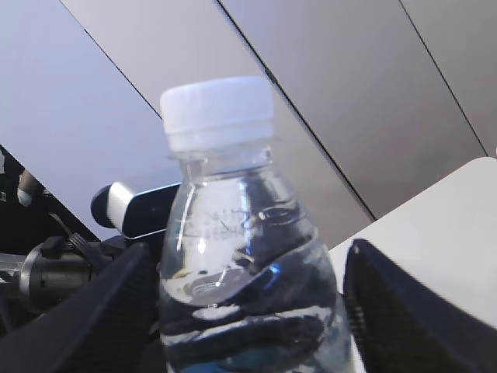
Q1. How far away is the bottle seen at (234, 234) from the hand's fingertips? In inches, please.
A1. 0.9 inches

